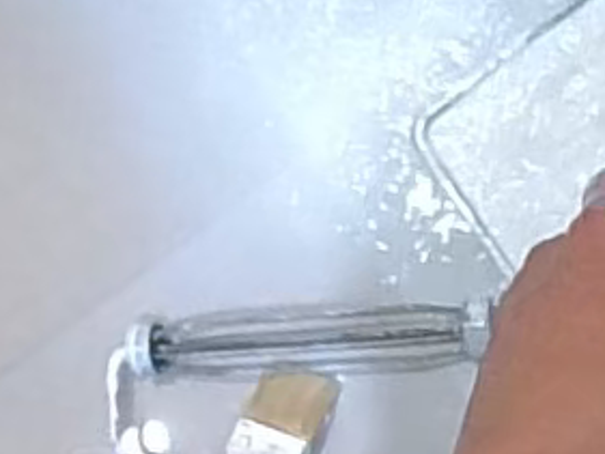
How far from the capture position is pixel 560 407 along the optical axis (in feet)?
1.15

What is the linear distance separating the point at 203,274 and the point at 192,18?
17.2 centimetres

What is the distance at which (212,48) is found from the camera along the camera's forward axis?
2.787ft

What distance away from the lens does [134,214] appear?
854 mm

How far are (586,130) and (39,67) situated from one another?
0.39 meters

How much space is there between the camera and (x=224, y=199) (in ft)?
2.75

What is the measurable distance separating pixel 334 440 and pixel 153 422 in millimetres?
115

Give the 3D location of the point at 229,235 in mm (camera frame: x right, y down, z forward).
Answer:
(-48, 6, 836)

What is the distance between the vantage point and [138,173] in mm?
856

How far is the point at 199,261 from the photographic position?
0.84 m

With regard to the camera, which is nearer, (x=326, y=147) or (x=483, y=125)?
(x=483, y=125)

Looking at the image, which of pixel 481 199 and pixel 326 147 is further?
pixel 326 147

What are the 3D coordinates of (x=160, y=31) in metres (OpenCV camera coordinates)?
(-0.093, -0.130, 0.857)

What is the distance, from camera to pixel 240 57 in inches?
33.18

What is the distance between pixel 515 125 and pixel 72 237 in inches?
12.69

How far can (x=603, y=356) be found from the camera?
35.9 cm

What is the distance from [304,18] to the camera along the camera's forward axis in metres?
0.83

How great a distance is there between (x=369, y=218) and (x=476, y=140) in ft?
0.39

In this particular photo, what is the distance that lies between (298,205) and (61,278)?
17.0 centimetres

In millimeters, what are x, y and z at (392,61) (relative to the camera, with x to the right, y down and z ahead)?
(59, -107, 807)
